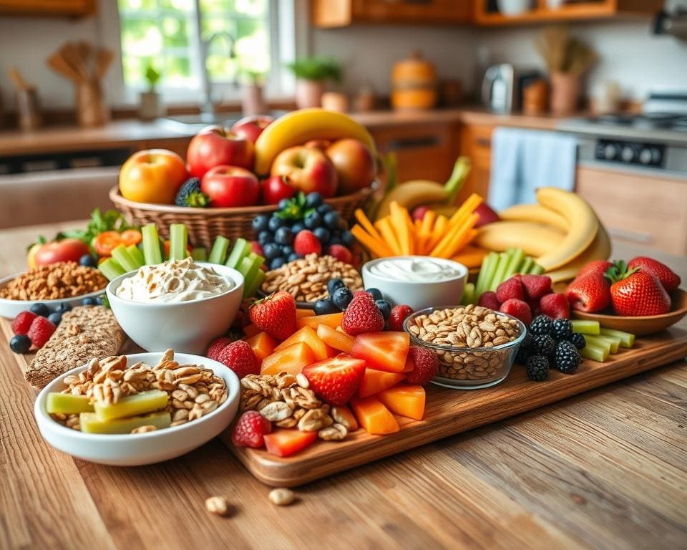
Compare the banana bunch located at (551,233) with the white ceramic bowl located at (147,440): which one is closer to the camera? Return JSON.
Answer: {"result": "white ceramic bowl"}
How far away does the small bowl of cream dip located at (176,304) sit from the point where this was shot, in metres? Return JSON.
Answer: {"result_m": 0.86}
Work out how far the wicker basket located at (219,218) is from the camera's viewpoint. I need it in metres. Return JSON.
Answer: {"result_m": 1.08}
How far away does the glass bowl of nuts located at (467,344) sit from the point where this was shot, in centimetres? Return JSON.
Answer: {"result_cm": 84}
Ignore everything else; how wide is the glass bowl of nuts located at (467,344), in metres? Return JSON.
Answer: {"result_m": 0.10}
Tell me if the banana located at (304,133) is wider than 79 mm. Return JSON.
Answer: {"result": false}
